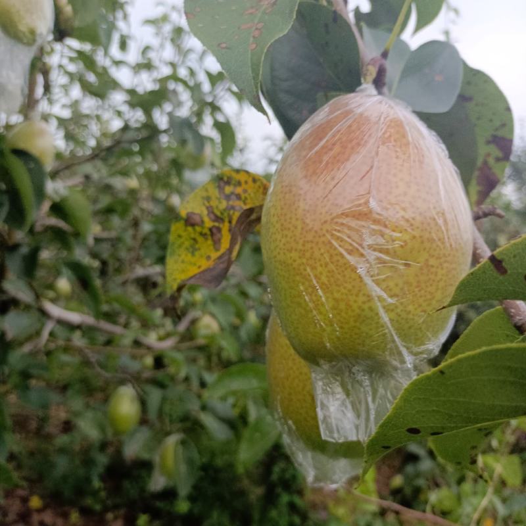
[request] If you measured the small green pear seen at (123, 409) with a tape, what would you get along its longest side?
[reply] 0.3 feet
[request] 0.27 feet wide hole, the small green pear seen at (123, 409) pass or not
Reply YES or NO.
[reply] YES
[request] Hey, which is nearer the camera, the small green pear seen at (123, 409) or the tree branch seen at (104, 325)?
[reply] the tree branch
